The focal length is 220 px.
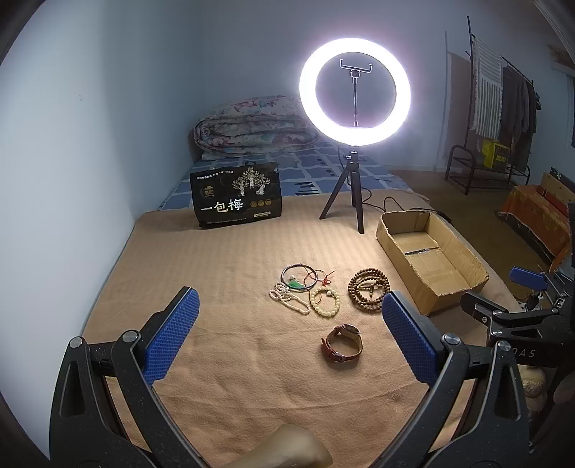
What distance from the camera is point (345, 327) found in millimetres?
308

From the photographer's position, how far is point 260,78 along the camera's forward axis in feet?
4.34

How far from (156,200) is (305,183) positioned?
0.59 meters

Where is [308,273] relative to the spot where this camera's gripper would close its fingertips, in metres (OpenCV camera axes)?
(0.040, 0.057, 0.303)

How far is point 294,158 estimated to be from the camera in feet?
3.67

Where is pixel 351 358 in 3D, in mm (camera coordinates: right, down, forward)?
(92, 193, 275)

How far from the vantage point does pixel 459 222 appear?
1.14 metres

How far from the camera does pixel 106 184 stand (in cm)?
43.8

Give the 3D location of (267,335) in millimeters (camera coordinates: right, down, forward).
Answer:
(-34, 173, 323)

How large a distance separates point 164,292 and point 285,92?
152.0 cm

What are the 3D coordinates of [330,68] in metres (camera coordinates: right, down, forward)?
(0.092, -0.345, 0.387)

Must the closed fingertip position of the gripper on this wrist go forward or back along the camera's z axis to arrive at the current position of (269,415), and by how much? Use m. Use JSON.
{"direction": "forward", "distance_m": 0.082}

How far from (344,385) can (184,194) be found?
34.04 inches

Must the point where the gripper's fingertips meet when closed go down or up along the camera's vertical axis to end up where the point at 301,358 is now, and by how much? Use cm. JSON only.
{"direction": "down", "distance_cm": 15.9}

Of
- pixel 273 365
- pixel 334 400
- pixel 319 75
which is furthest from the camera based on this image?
pixel 319 75

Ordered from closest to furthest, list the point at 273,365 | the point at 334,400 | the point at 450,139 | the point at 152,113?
the point at 334,400
the point at 273,365
the point at 152,113
the point at 450,139

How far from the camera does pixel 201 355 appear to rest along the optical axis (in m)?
0.28

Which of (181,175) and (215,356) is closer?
(215,356)

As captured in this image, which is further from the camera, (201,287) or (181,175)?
(181,175)

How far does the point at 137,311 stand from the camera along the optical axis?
342mm

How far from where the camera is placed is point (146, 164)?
2.173 ft

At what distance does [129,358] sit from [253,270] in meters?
0.40

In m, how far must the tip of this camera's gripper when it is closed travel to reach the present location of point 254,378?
0.23

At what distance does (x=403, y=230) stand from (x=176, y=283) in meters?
0.55

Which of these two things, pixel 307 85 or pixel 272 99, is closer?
pixel 307 85

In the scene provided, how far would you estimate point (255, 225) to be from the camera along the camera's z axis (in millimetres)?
587

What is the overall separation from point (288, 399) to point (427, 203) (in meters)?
0.74
